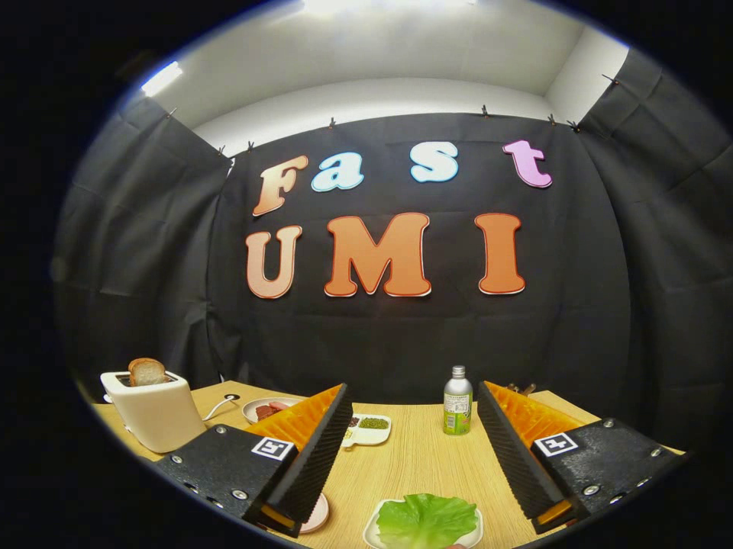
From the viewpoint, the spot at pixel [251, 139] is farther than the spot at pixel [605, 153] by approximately 72 cm.
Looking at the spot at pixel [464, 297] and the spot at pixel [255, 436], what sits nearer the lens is the spot at pixel [255, 436].
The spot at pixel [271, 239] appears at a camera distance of 103 cm.
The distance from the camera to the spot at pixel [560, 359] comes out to 63 cm.
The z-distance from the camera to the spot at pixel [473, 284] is 76 cm.
